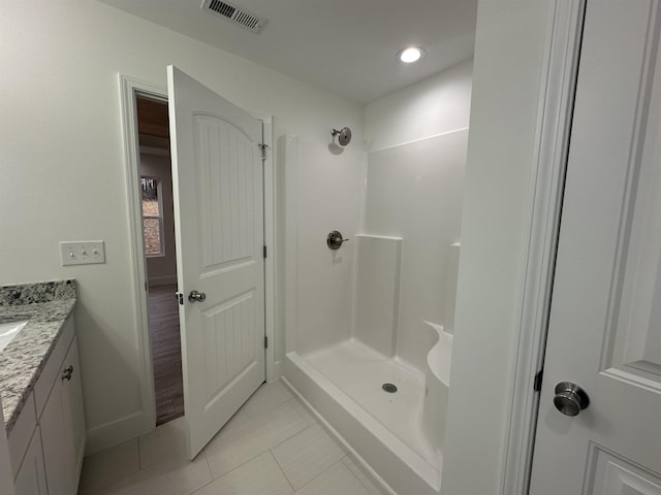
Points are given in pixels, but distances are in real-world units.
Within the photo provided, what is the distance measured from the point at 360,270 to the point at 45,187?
2.06 m

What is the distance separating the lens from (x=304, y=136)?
2061 mm

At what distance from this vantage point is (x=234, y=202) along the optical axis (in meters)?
1.63

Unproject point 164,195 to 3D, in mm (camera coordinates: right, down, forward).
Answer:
(-2959, -931, 4758)

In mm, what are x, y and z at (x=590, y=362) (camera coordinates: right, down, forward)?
(628, 278, 644)

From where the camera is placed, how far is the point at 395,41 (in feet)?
4.97

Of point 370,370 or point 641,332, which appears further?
point 370,370

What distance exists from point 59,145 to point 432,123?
7.03ft

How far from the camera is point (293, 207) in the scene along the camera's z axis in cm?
201

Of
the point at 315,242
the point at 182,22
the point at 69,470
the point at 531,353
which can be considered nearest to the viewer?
the point at 531,353

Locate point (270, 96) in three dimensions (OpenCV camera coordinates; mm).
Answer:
(-425, -1064, 1875)

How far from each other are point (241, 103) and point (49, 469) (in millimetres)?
1917

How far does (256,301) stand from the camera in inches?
75.9

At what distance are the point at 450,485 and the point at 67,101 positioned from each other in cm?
229

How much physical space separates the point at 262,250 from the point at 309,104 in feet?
3.86

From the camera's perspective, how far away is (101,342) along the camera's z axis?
1.43 meters

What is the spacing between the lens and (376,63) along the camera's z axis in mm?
1728

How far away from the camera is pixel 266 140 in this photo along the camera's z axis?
1.87 m

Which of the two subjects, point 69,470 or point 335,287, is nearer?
point 69,470

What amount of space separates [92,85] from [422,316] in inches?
94.1

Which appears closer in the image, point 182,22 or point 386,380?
point 182,22

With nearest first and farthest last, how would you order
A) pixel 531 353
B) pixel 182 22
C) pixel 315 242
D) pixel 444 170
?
pixel 531 353 → pixel 182 22 → pixel 444 170 → pixel 315 242

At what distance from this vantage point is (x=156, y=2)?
1.27 m
